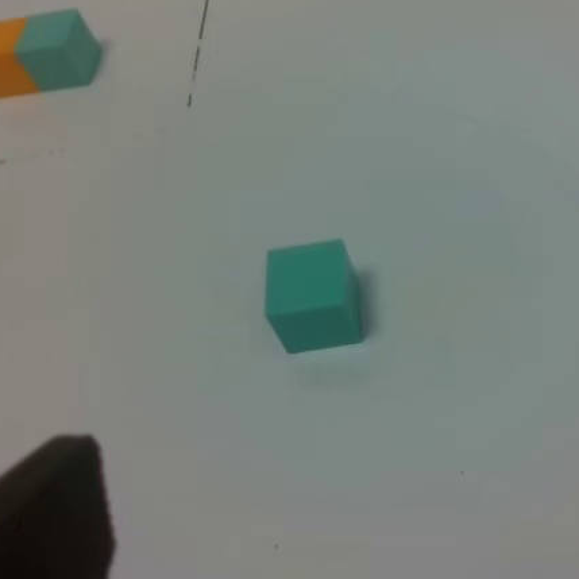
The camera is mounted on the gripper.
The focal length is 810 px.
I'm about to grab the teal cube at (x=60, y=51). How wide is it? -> 62 mm.
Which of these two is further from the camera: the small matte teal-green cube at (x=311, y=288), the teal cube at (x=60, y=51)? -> The teal cube.
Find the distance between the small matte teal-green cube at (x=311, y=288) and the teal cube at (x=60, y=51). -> 308 mm.
